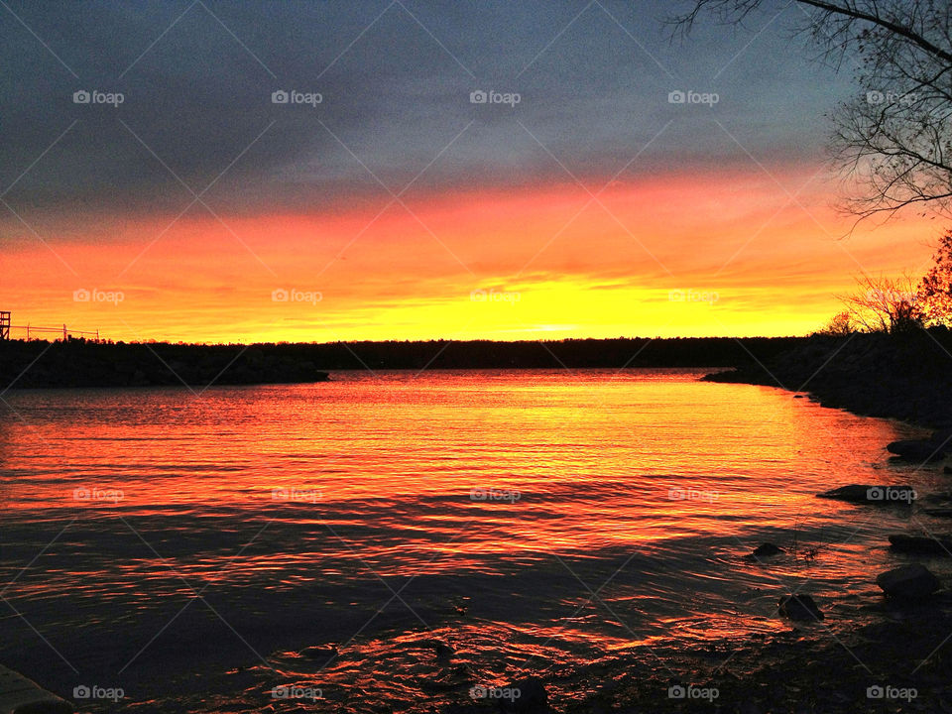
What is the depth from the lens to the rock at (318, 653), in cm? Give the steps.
Edges: (300, 654), (337, 652)
Real size across the line of sight ≈ 36.5 cm
Size in the image = sqrt((337 - 300)^2 + (654 - 652)^2) = 37 px
Focal length ≈ 680 px
Depth = focal length * real size / size in the image = 680 * 36.5 / 37 = 670.8 cm
